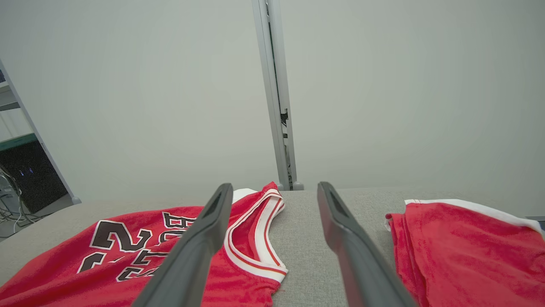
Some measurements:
[request] Determine the distance from the collar at pixel (256, 238) to the surface at (43, 188).
[a] 819.6 cm
[b] 419.2 cm
[c] 214.4 cm
[d] 109.6 cm
[reply] [c] 214.4 cm
[request] I want to know how far the collar at pixel (256, 238) is from the camera.
[a] 30.0 cm
[b] 14.3 cm
[reply] [a] 30.0 cm
[request] Tell me the distance from the camera to the surface at (127, 128).
[a] 144.6 cm
[b] 41.3 cm
[c] 77.3 cm
[reply] [c] 77.3 cm
